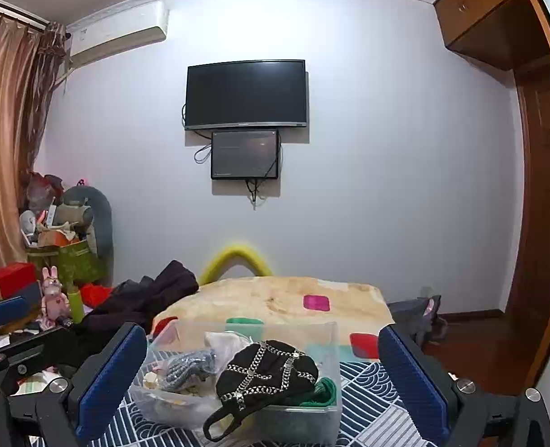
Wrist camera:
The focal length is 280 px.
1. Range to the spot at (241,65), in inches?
about 58.6 inches
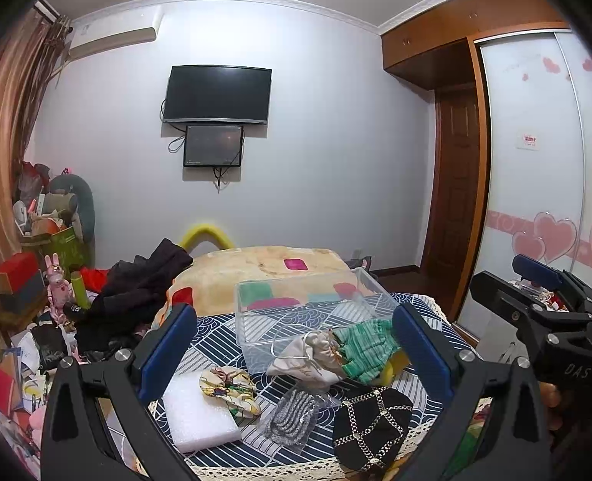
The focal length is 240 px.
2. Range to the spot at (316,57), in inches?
about 58.1 inches
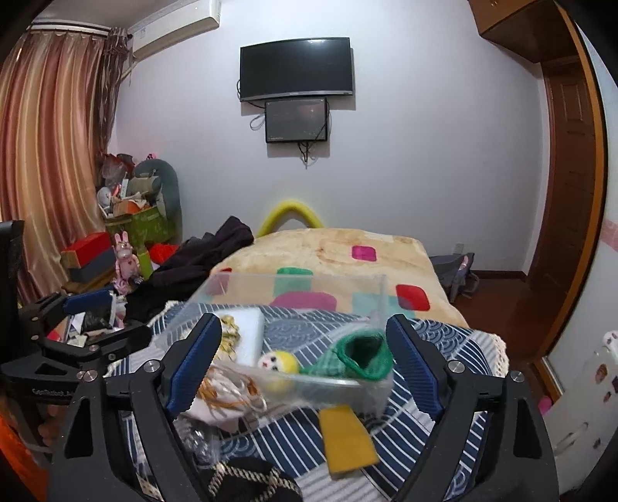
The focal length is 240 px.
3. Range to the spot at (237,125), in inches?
about 55.7 inches
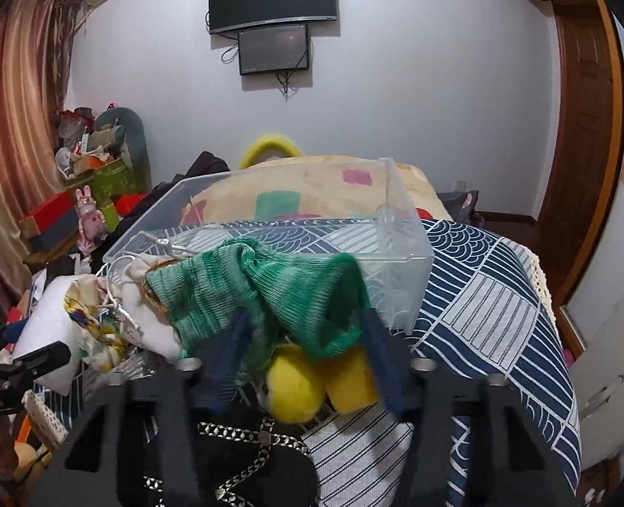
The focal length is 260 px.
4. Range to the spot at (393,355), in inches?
about 3.1 inches
